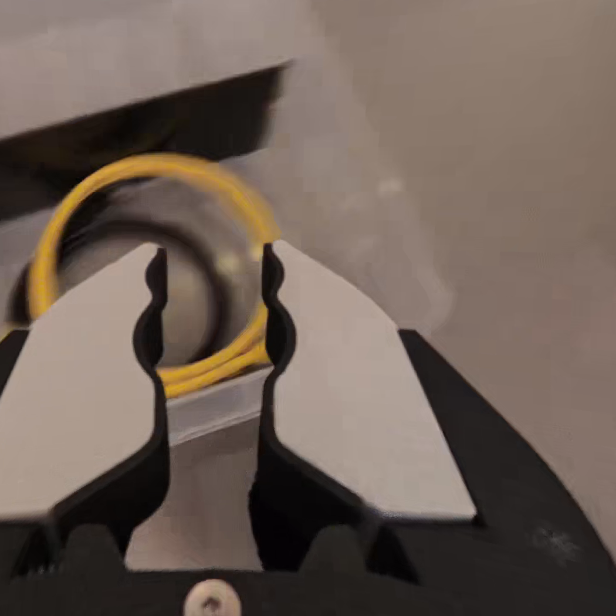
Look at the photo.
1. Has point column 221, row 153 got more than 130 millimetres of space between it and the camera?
Yes.
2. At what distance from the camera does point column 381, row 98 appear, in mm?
325 millimetres.
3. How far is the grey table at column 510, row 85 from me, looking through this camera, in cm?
34.7 centimetres.
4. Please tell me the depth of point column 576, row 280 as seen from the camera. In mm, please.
320 millimetres.
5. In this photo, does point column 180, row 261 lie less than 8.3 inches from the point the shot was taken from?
No.
